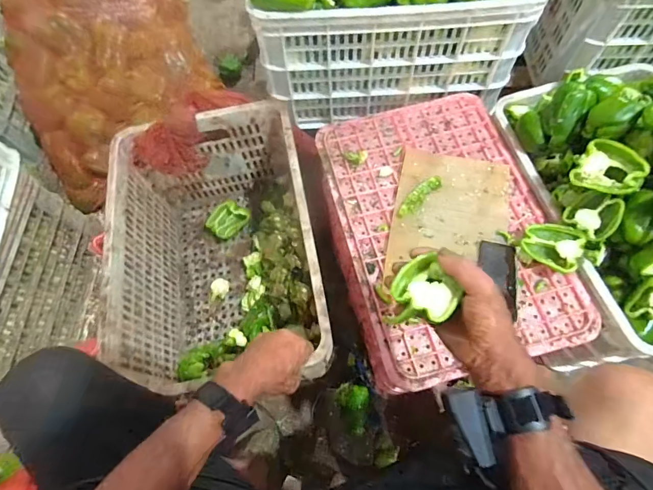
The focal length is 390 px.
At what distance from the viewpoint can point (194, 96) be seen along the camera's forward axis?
77.5 centimetres

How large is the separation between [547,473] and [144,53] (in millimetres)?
1099

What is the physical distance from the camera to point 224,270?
0.933 meters

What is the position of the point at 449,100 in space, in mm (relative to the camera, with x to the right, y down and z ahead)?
(248, -292, 792)

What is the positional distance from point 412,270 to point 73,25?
1.025 m

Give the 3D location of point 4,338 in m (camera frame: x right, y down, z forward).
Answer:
(-0.585, 0.170, 0.711)

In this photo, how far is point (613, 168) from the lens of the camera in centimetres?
59.4

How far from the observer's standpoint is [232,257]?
950 millimetres

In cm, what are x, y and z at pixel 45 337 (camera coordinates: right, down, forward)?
(-58.1, 19.1, 80.9)

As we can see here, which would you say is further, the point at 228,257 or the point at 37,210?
the point at 228,257

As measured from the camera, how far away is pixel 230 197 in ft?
3.274

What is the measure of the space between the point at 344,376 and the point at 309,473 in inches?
7.64

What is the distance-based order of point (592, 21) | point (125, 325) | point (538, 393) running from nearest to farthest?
point (538, 393), point (125, 325), point (592, 21)

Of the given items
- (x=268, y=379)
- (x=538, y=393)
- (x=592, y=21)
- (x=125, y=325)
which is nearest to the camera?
(x=538, y=393)

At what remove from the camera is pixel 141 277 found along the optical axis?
75.1cm

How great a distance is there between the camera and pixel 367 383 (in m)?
0.828

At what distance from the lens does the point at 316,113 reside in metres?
0.879

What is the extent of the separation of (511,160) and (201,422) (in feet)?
2.184

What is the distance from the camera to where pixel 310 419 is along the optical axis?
81.4 cm

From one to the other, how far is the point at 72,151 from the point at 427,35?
858mm

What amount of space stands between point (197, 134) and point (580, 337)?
2.538ft

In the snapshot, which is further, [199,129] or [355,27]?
[199,129]
